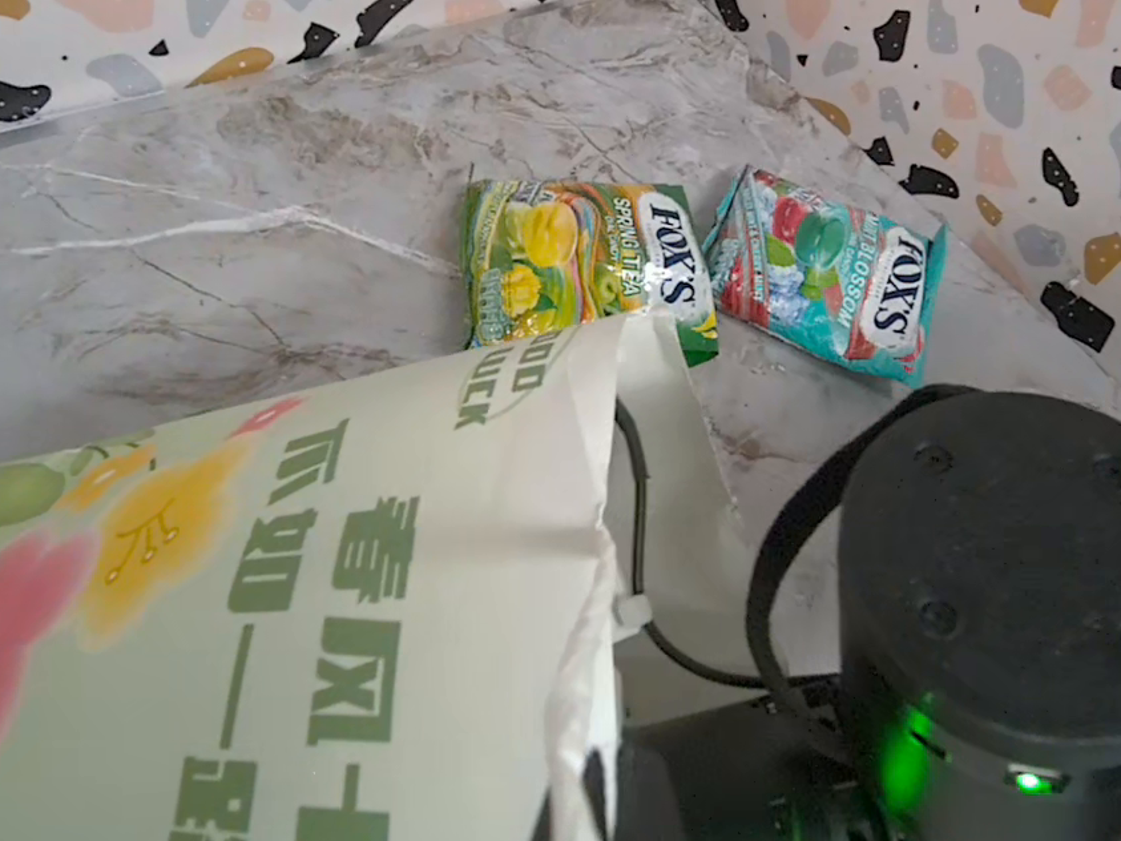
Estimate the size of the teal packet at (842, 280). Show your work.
Physical span ≈ 14.2 cm
Edges: (712, 242), (932, 307)
Span in pixels = √((932 - 712)² + (307 - 242)²) = 229 px
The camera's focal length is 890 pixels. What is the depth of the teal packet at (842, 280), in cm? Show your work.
Distance = focal length × physical span / span in pixels = 890 × 14.2 / 229 = 55.2 cm
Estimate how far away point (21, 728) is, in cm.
17.6
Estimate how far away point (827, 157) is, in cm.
69.3
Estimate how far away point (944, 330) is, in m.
0.601
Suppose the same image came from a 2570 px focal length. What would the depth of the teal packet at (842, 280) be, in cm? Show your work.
Distance = focal length × physical span / span in pixels = 2570 × 14.2 / 229 = 159.4 cm
